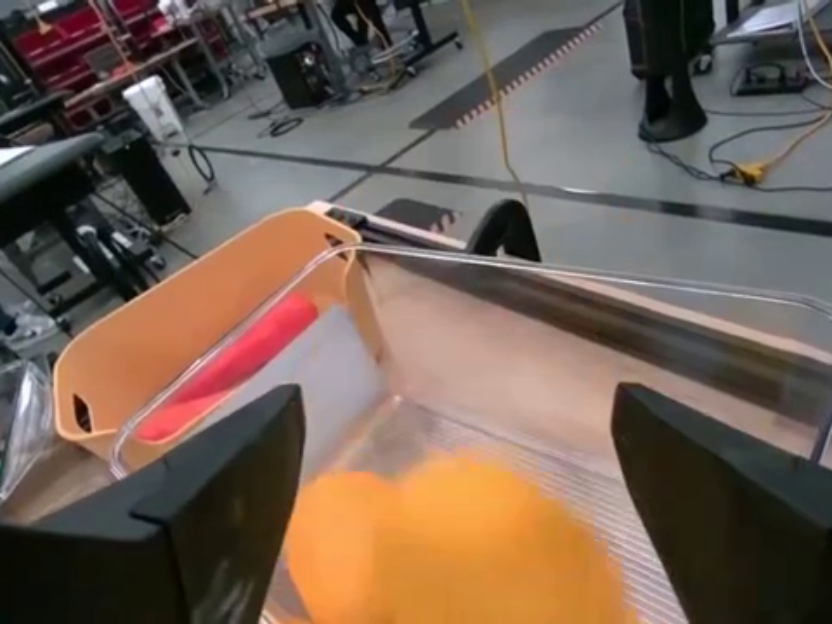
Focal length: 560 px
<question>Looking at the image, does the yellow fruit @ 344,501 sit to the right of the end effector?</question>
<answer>No.</answer>
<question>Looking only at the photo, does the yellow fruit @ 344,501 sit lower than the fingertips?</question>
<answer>Yes.</answer>
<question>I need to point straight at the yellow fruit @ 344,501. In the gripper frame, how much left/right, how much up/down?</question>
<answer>1.5 inches to the left, 3.7 inches down.</answer>
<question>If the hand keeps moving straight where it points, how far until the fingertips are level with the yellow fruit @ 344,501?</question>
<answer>3.6 inches.</answer>
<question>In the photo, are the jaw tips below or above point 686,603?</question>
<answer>Above.</answer>
